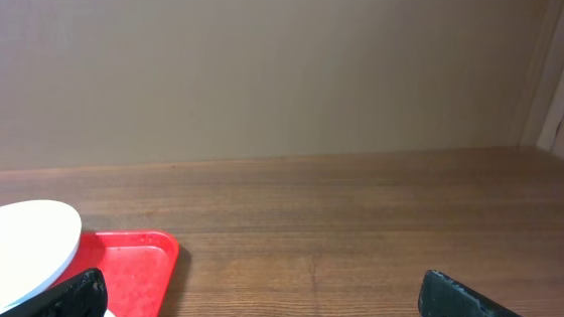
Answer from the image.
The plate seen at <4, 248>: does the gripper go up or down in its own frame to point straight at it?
down
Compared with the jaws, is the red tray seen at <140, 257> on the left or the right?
left
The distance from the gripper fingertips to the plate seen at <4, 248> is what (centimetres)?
roughly 43.5 cm
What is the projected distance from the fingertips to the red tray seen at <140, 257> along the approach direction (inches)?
roughly 9.0 in
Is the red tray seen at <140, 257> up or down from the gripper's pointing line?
down
